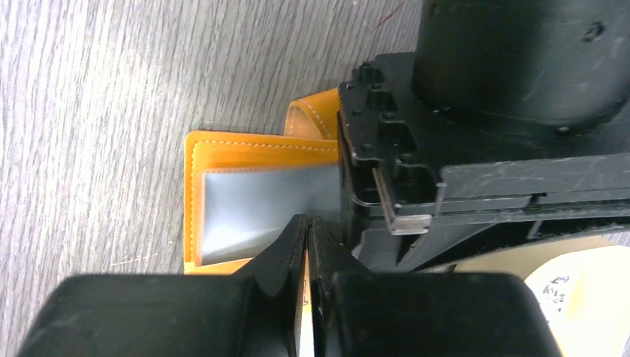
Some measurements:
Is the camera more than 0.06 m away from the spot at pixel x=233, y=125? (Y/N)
Y

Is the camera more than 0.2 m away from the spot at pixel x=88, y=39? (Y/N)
N

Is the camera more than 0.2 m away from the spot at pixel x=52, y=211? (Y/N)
N

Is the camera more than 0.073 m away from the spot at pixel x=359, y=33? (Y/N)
Y

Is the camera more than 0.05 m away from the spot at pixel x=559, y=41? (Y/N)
Y

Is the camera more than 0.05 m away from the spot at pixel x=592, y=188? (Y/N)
Y

